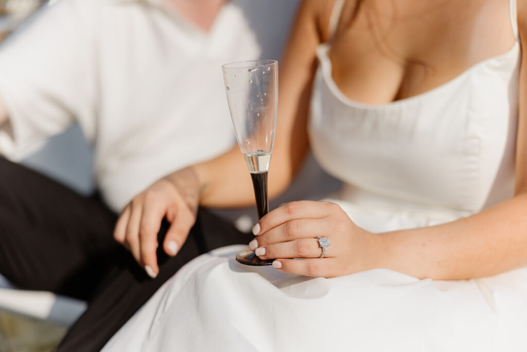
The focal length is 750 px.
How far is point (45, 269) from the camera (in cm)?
102.6
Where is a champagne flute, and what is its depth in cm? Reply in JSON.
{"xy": [255, 126], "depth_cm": 70.5}
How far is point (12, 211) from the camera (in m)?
1.020
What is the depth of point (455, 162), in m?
0.850
